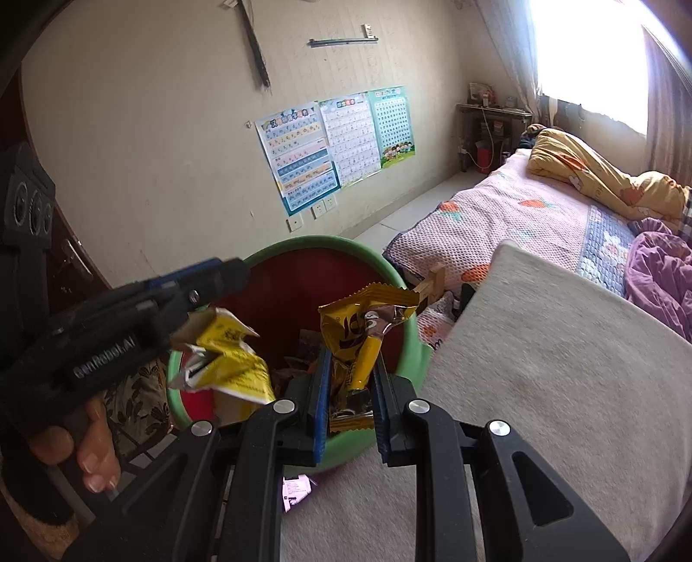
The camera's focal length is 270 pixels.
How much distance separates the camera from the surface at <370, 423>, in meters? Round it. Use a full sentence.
The camera is separated from the surface at <370, 423> by 0.10 m.
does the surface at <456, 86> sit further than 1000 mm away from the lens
yes
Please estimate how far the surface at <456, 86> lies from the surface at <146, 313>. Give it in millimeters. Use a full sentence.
From the surface at <456, 86> to the surface at <146, 313> it is 2701 mm.
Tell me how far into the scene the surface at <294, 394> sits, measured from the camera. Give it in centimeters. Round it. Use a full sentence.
The surface at <294, 394> sits 9 cm from the camera.
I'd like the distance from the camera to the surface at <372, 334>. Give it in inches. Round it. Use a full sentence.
The range from the camera to the surface at <372, 334> is 4 in.
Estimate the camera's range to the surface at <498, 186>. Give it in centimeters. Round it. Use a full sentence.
Along the camera's viewing axis, the surface at <498, 186> is 106 cm out.
